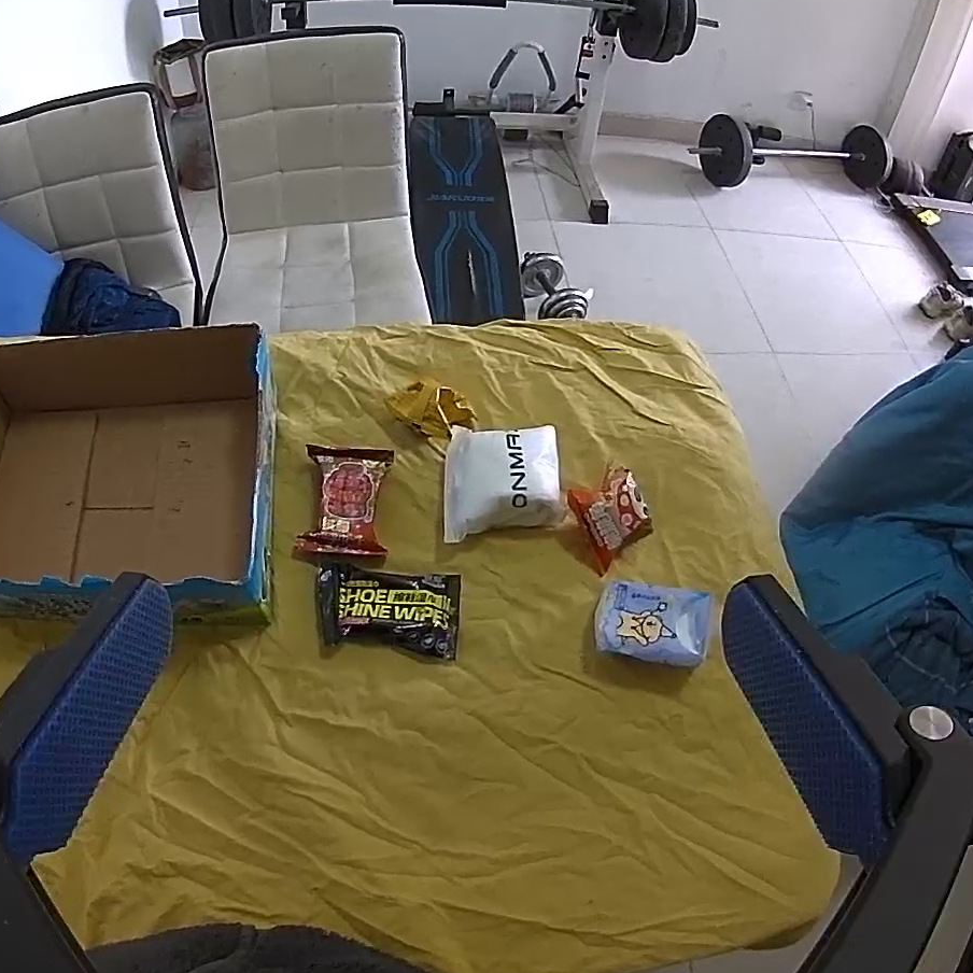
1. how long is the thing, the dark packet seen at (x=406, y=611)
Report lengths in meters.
about 0.123 meters
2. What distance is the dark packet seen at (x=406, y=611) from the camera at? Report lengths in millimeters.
about 552 millimeters
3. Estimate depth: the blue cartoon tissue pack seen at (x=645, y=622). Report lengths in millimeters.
about 522 millimeters
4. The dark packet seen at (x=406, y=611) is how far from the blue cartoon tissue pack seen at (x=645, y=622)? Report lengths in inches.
about 8.0 inches
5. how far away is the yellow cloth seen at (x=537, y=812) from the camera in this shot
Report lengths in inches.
about 18.0 inches
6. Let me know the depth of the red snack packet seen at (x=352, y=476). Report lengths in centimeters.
about 62.7 centimeters
